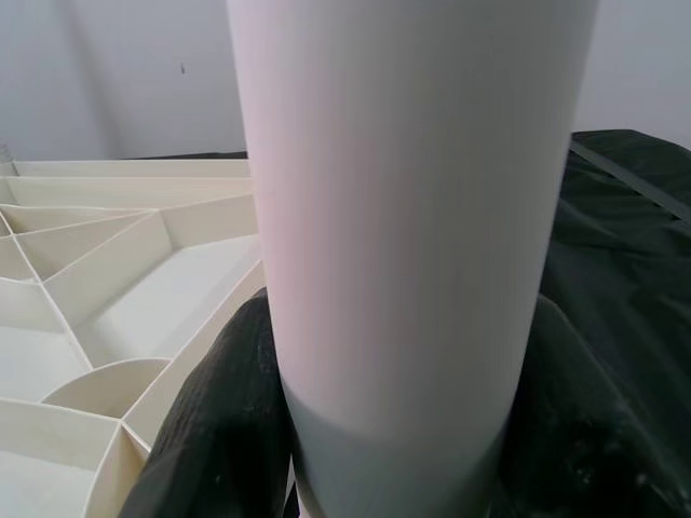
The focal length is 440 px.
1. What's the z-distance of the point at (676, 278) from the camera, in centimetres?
Roughly 24.4 centimetres
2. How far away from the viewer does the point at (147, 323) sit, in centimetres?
Roughly 23.8 centimetres
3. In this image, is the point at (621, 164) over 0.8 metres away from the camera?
No
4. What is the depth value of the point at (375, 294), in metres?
Roughly 0.052 metres
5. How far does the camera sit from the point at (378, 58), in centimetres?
Roughly 4.6 centimetres
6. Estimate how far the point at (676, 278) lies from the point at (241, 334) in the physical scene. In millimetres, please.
Roughly 269 millimetres
